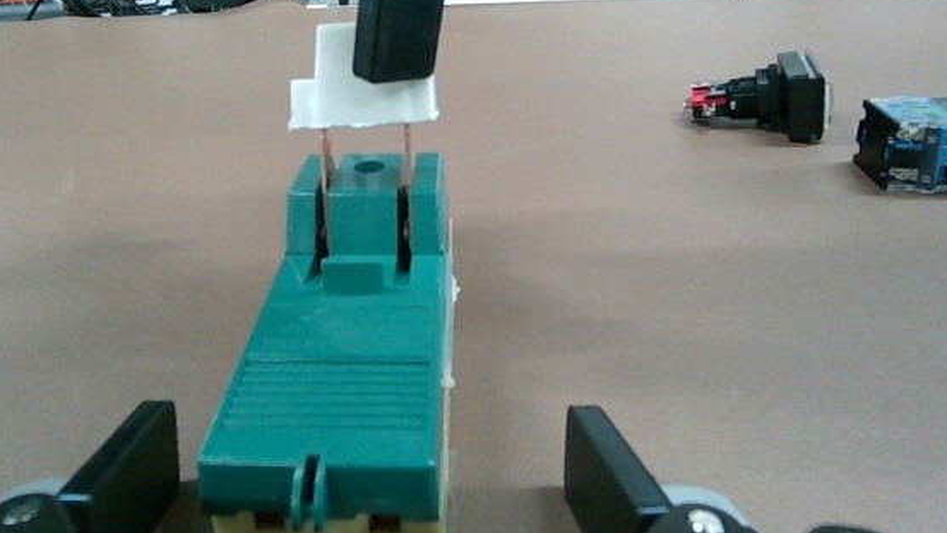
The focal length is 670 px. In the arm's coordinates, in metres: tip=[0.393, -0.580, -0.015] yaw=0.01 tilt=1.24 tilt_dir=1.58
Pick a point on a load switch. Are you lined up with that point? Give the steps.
Load switch: pixel (350, 405)
Going straight down, the gripper lands at: (373, 438)
Gap right in the image ≈ 0.000 m
Gap up in the image ≈ -0.027 m, ignoring height (the point only appears above the landing spot because of the viewpoint)
Image right, in the arm's axes = (cos(yaw), sin(yaw)) = (cos(0.01), sin(0.01)) = (1.000, 0.010)
Image up, in the arm's axes = (-sin(yaw), cos(yaw)) = (-0.010, 1.000)
Move = gap right × image right + gap up × image up = 0.000 × (1.000, 0.010) + (-0.027) × (-0.010, 1.000) = (0.000, -0.027) m
Goal = tip + move = (0.393, -0.580) + (0.000, -0.027) = (0.393, -0.607) m
Length of the move = √(0.000² + (-0.027)²) = 0.027 m
Lined up (within 0.02 m)? 0.027 ≥ 0.02, so no
